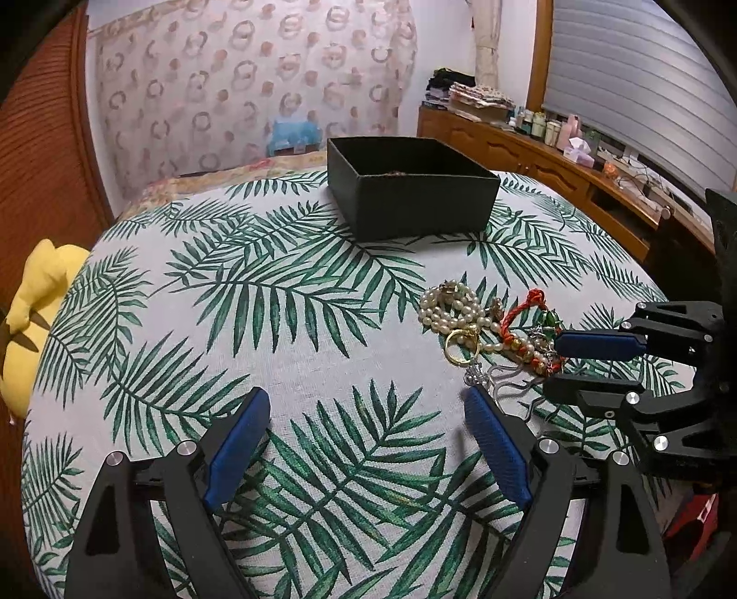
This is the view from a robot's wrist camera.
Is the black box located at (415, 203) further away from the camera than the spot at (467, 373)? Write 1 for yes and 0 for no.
1

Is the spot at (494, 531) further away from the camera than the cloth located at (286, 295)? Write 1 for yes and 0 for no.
0

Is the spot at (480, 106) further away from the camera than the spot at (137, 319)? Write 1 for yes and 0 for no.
1

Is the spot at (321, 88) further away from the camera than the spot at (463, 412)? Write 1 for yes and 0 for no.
1

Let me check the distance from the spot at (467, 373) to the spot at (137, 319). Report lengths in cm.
22.1 cm

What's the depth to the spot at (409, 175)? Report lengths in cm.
18.3 cm

